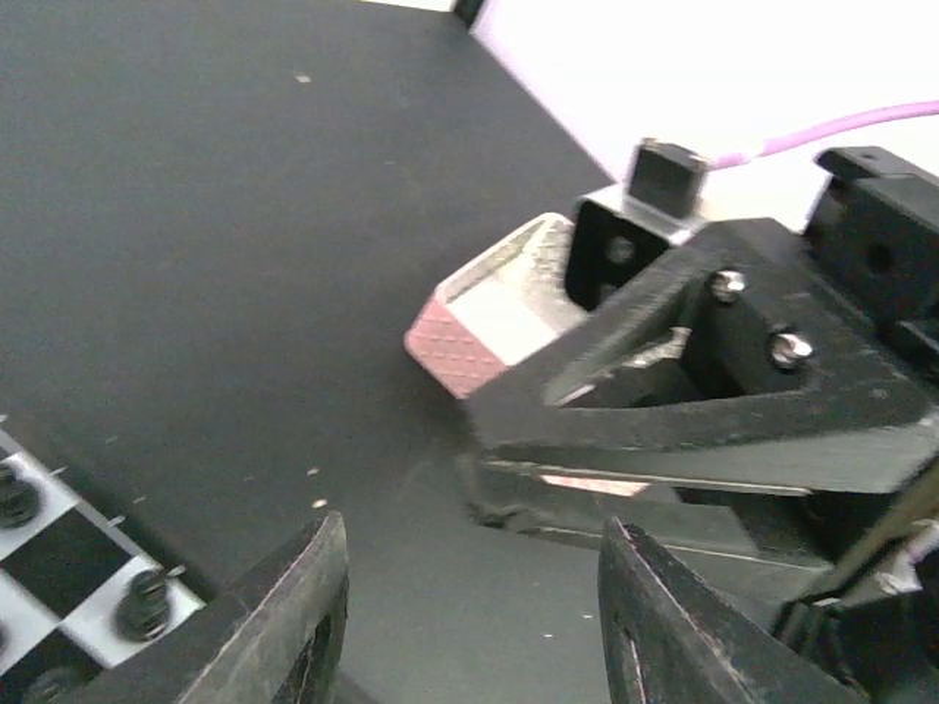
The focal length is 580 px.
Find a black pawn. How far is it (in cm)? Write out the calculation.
Location: (144, 609)
Edges: (119, 605), (170, 605)
Span in the image = 170 − 119 = 51 px
Actual span ≈ 1.7 cm
Distance from the camera = focal length × actual span / span in the image = 580 × 1.7 / 51 = 19.3 cm
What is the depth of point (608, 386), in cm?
15.2
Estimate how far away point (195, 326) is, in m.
0.31
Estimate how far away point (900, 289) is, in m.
0.11
